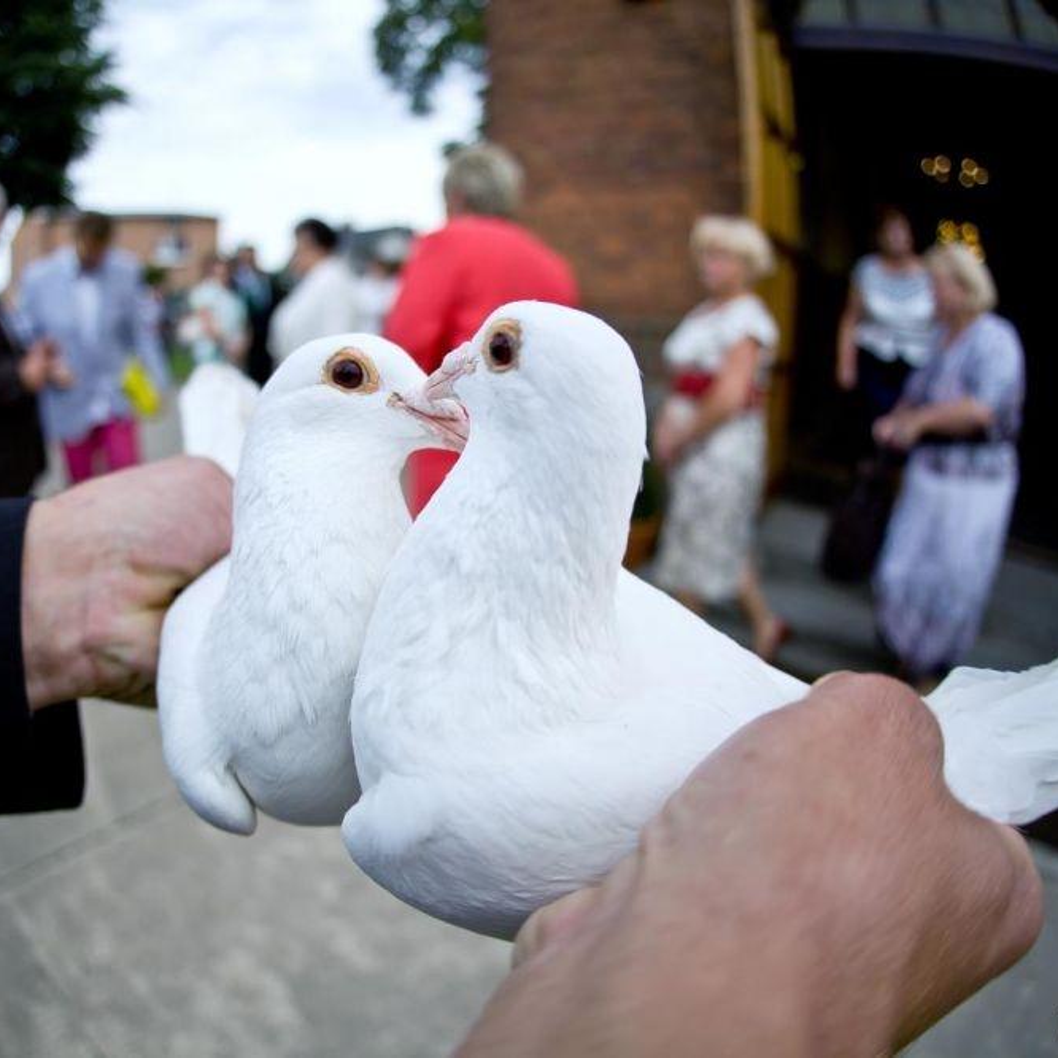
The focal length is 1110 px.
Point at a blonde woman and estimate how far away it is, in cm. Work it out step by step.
Pixel: (720, 429)
Opposite edges: (723, 216), (755, 648)
Size in pixels = √((755 − 723)² + (648 − 216)²) = 433 px
True size ≈ 171.2 cm
Distance = focal length × true size / size in pixels = 1110 × 171.2 / 433 = 438.9 cm
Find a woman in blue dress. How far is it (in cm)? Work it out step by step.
Pixel: (950, 474)
Opposite edges: (922, 683), (973, 251)
Size in pixels = √((973 − 922)² + (683 − 251)²) = 435 px
True size ≈ 148.0 cm
Distance = focal length × true size / size in pixels = 1110 × 148.0 / 435 = 377.7 cm
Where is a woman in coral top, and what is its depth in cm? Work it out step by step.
Pixel: (471, 277)
Opposite edges: (413, 512), (505, 153)
Size in pixels = √((505 − 413)² + (512 − 153)²) = 371 px
True size ≈ 87.7 cm
Distance = focal length × true size / size in pixels = 1110 × 87.7 / 371 = 262.4 cm
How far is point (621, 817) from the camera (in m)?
1.769
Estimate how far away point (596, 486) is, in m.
1.762
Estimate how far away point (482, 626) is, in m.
1.810
